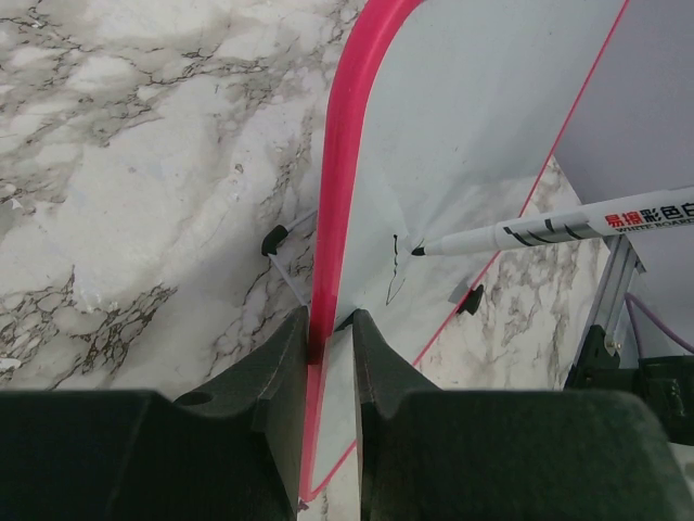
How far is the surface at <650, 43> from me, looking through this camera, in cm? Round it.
53 cm from the camera.
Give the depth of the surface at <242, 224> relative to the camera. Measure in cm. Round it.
Looks like 31 cm.
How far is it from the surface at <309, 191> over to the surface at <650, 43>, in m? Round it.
I get 0.50 m.
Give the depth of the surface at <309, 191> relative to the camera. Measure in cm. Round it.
Estimated at 35 cm.
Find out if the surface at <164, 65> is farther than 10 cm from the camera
Yes.
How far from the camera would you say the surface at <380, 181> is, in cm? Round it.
It's about 11 cm away.
